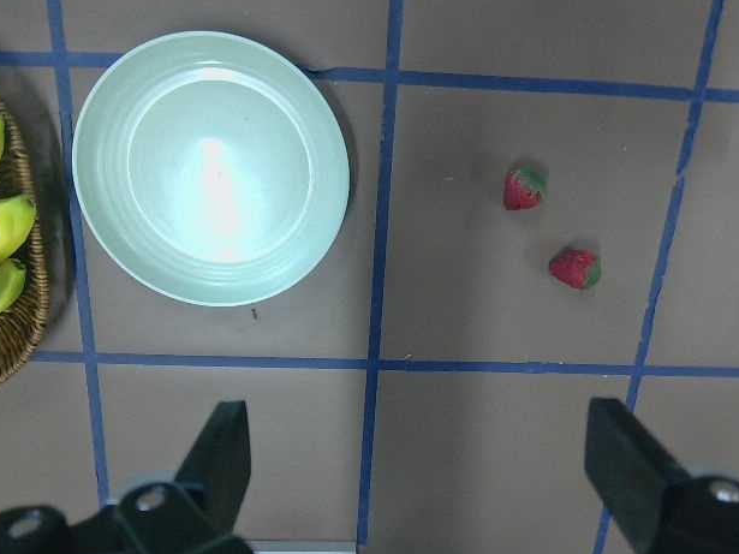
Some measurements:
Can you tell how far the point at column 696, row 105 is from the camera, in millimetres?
429
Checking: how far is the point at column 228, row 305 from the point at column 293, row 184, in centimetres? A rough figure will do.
11
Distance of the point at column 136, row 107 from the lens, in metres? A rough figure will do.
0.40
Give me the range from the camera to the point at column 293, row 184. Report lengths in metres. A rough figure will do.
0.43
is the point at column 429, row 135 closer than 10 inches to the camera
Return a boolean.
False
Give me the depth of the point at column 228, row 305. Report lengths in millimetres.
434
